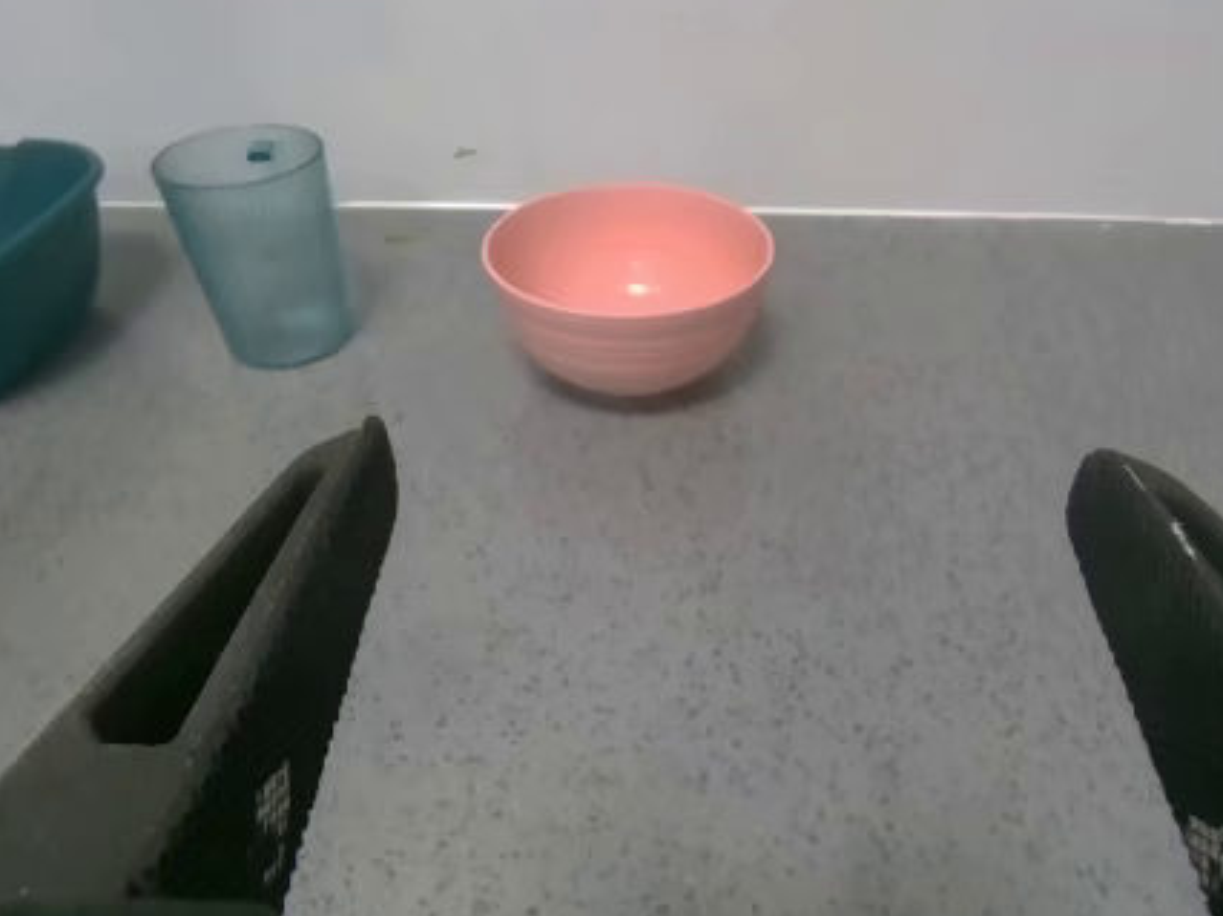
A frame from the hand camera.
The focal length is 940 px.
Q: Would the cup seen at (279, 297) make it through a 200 mm-wide passage?
A: Yes
Q: Sanity check: how long is the cup seen at (279, 297) really (mm)?
A: Maybe 132 mm.
Q: What's the distance to the cup seen at (279, 297) from the camera position (mm)?
A: Roughly 494 mm.
